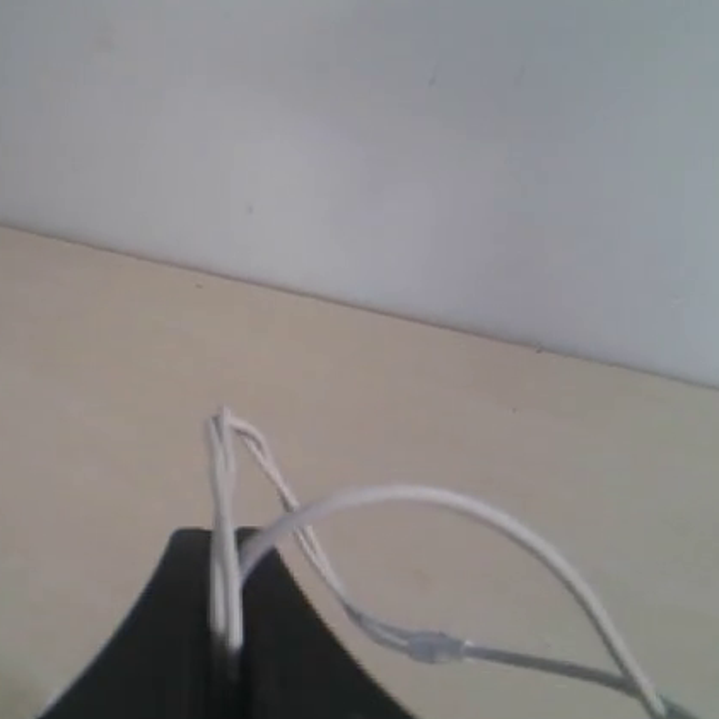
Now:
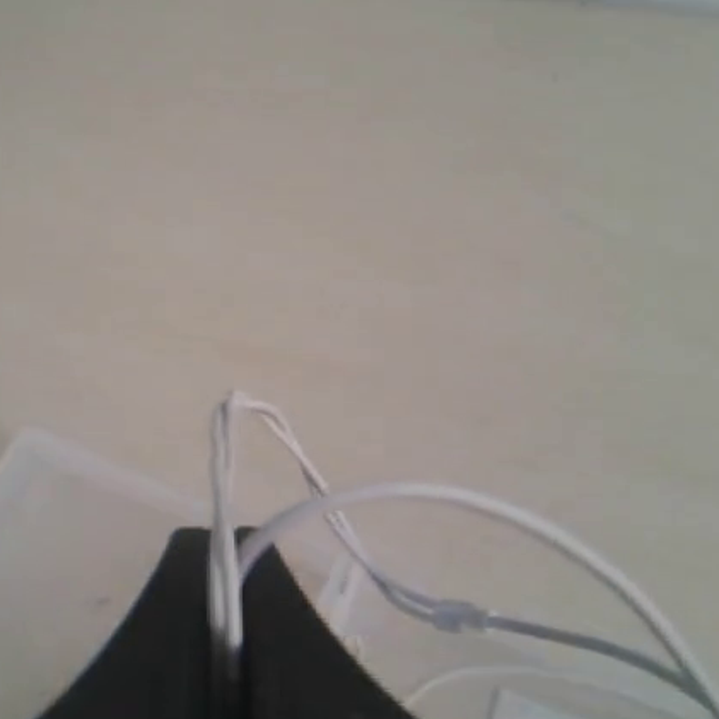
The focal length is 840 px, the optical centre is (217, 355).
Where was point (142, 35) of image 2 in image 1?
[188, 340]
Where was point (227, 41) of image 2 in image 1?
[258, 353]
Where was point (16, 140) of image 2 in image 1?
[75, 419]
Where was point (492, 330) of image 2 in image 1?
[470, 634]
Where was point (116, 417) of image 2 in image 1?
hidden
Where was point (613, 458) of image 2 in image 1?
out of view
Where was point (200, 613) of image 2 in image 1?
on the gripper
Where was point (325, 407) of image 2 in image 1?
hidden
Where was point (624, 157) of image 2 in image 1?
[581, 491]
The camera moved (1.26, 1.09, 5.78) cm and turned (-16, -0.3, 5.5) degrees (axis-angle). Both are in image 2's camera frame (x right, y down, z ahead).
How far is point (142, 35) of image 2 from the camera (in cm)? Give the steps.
In image 1: (188, 340)
Lens distortion: small
With the camera's turn undone = (188, 340) rotated by (16, 0.3, -5.5) degrees = (178, 101)
Disparity in y = 101 - 35 = 66 px
Pixels from centre = 101 - 355 = -254 px
Depth = (focal length * move down - pixels from centre * move ahead) / disparity = (840 * 1.09 - (-254) * 5.78) / 66 = (915.6 - (-1468.12)) / 66 = 2383.72 / 66 = 36.1 cm
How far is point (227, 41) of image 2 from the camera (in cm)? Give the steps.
In image 1: (258, 353)
Lens distortion: small
With the camera's turn undone = (258, 353) rotated by (16, 0.3, -5.5) degrees = (252, 108)
Disparity in y = 108 - 41 = 67 px
Pixels from centre = 108 - 355 = -247 px
Depth = (focal length * move down - pixels from centre * move ahead) / disparity = (840 * 1.09 - (-247) * 5.78) / 67 = (915.6 - (-1427.66)) / 67 = 2343.26 / 67 = 35.0 cm
